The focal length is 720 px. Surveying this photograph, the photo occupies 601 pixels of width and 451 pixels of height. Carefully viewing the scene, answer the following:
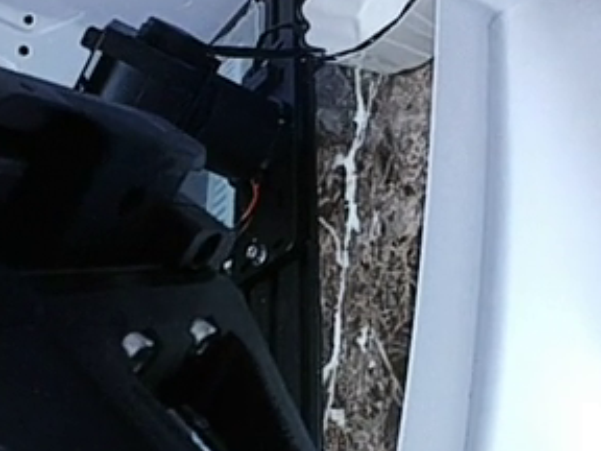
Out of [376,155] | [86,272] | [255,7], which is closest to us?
[86,272]

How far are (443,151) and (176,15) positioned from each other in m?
0.436

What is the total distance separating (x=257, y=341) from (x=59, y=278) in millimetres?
45

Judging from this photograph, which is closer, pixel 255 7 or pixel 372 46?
pixel 372 46

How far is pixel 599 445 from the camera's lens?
0.228 metres

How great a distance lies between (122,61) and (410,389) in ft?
0.814

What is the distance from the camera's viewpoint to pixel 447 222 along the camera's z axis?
303 millimetres

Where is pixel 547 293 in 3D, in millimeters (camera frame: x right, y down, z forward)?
(98, 25, 272)

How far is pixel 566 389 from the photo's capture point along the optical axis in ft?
0.814

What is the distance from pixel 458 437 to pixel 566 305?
6.8 cm

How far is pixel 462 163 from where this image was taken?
0.317 meters

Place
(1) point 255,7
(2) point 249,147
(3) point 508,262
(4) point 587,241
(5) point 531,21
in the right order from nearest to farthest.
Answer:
(4) point 587,241
(3) point 508,262
(5) point 531,21
(2) point 249,147
(1) point 255,7

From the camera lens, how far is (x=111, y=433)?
0.087 meters

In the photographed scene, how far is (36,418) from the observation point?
85 mm

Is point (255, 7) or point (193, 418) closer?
point (193, 418)

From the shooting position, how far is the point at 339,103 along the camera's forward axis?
0.459m

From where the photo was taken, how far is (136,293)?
0.115 meters

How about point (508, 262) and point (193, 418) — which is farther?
point (508, 262)

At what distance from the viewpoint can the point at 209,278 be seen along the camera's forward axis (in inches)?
5.38

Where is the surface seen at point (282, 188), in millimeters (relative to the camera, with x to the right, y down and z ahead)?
(-11, -23, 461)

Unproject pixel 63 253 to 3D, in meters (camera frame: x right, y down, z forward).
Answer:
(-0.036, 0.004, 0.105)

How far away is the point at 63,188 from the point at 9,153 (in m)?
0.010

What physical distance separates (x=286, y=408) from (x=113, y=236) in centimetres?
4.2
